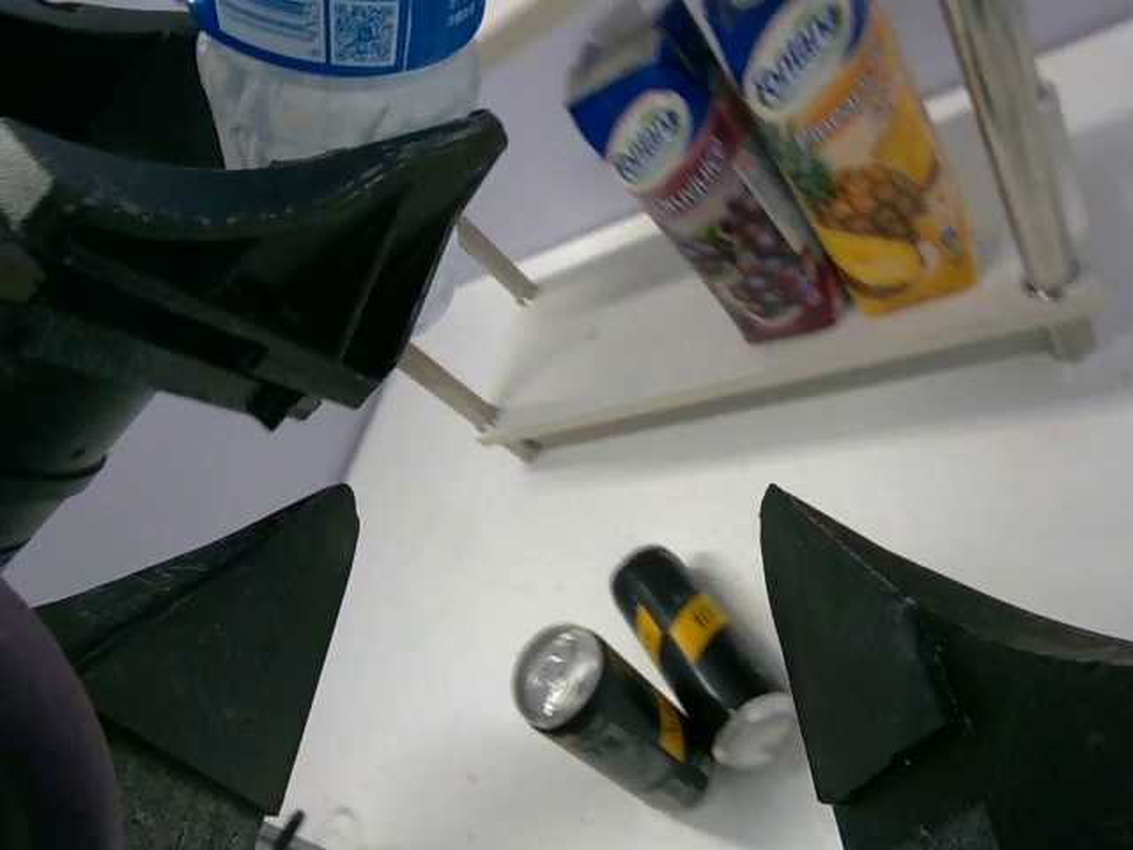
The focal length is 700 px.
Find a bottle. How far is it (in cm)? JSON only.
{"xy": [305, 78], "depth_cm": 14.8}
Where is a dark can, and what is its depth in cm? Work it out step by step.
Position in the image: (579, 695)
Edge pixels: (584, 761), (644, 680)
Apparent span = sqrt((644 - 584)**2 + (761 - 680)**2) = 101 px
True span ~ 5.2 cm
Distance = focal length * true span / apparent span = 700 * 5.2 / 101 = 36.0 cm
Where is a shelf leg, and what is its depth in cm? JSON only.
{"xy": [1071, 340], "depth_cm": 41.1}
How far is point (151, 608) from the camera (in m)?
0.08
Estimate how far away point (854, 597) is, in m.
0.10
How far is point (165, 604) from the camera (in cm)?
8.4
